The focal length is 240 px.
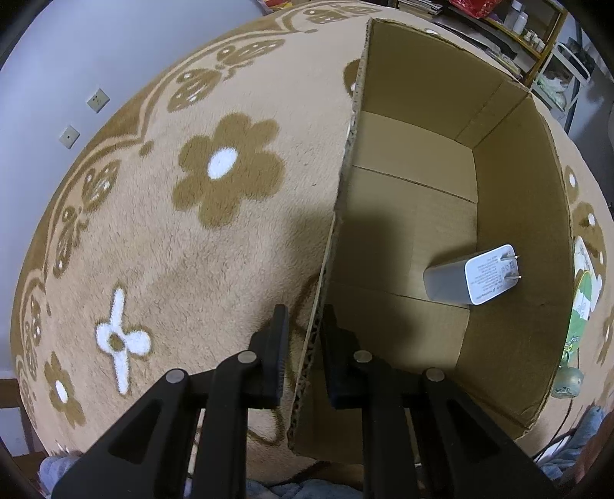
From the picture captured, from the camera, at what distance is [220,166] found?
0.202 m

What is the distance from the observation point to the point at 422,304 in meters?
0.168

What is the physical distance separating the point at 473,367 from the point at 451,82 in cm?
23.0

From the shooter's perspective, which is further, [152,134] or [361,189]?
[152,134]

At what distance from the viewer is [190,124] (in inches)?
8.66

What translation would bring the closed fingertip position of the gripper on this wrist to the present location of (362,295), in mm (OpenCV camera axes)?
(44, -1, 42)

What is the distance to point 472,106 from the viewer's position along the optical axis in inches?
5.39

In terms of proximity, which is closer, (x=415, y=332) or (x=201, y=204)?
(x=415, y=332)

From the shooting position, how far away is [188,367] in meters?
0.168

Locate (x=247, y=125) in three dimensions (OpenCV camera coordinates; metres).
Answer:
(-0.056, -0.126, 0.210)

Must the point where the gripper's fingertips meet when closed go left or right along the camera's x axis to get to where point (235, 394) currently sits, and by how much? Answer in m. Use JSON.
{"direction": "left", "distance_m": 0.020}

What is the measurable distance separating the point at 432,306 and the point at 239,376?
0.526ft

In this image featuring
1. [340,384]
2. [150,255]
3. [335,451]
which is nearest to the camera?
[340,384]

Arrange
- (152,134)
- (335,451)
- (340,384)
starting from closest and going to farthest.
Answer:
(340,384) < (335,451) < (152,134)

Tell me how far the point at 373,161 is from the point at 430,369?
0.568ft

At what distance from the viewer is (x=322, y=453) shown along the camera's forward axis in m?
0.148

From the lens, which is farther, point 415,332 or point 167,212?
point 167,212

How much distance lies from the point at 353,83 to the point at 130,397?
423mm

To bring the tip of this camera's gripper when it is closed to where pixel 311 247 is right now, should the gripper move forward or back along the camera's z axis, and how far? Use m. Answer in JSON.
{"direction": "forward", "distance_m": 0.051}

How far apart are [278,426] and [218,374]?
5.50 inches

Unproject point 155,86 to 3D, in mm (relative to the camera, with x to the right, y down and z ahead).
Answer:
(-246, -273, 264)

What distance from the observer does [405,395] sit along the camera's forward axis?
0.063 metres

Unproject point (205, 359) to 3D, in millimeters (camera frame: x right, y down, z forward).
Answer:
(-80, 90, 169)

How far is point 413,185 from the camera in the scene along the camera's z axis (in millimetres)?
185

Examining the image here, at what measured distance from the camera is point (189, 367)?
6.62 inches

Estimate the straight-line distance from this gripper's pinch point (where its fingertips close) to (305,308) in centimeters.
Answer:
4.3

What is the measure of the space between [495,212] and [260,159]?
216mm
